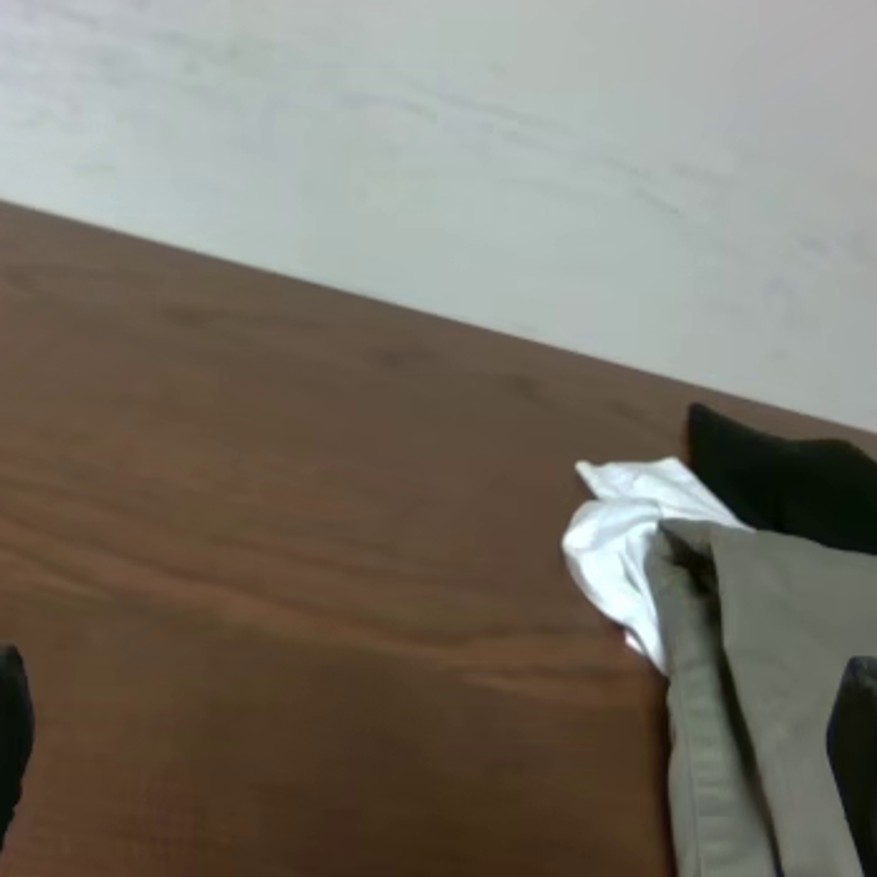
Prompt: Tell me whether the jaws would still fall short of the grey-beige garment at 825,604 once pushed 44 cm along their axis. Format: JSON
Response: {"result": false}

Prompt: Please find the distance between the white cloth at 647,491 and the gripper's fingertips. Answer in cm. Format: JSON
Response: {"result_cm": 38.8}

Prompt: To get my fingers lined up with the grey-beige garment at 825,604, which way and how far do I move sideways in cm? Format: JSON Use signs: + is right.
Response: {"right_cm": 16.0}

